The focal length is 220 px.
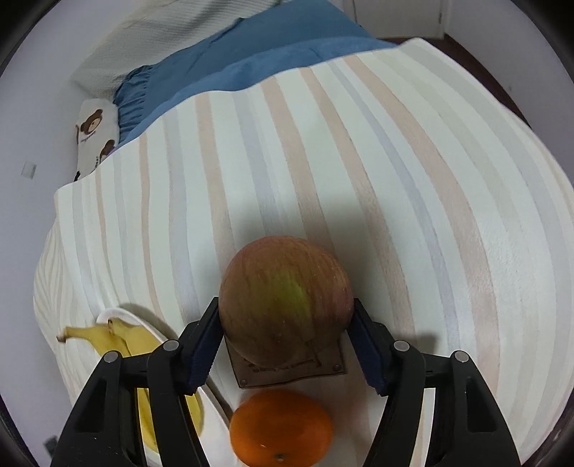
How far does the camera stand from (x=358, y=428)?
0.11 metres

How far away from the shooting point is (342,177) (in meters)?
0.13

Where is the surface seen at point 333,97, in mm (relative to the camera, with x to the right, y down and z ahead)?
(39, -122, 148)

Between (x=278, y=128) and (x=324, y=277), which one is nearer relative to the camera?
(x=324, y=277)

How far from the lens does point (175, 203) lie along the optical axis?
17.3 cm

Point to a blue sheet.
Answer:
(233,60)

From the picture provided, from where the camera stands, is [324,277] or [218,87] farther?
[218,87]

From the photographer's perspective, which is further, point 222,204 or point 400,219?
point 222,204

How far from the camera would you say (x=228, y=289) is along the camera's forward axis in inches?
3.71

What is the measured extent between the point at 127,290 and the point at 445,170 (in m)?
0.29

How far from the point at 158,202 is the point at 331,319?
0.589 ft

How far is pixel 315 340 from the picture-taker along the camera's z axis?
0.297ft

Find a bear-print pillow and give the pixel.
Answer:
(95, 136)

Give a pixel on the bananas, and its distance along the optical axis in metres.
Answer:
(118,338), 0.172 metres

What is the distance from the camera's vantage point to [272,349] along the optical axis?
0.292 feet

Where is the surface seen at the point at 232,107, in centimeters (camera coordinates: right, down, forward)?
(-4.9, -13.0, 17.1)

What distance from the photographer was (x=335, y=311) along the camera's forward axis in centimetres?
9.1

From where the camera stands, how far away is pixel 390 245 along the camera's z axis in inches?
4.57

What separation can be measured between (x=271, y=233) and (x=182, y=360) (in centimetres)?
9.8

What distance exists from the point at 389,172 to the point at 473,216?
6.0 centimetres

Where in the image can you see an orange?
(280, 427)
